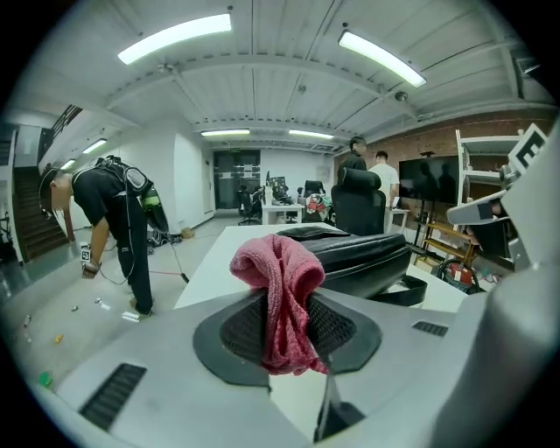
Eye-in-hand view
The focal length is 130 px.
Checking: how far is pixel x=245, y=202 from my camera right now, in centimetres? Pixel x=245, y=202 sits about 339.5 centimetres away.
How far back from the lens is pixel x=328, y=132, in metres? I'd say 3.209 metres.
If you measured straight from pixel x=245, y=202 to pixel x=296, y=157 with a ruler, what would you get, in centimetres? Best guess: 262.9 centimetres.
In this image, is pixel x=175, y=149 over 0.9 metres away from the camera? yes
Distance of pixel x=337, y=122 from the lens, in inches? Somewhere near 110.1 inches.
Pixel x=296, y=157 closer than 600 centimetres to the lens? yes
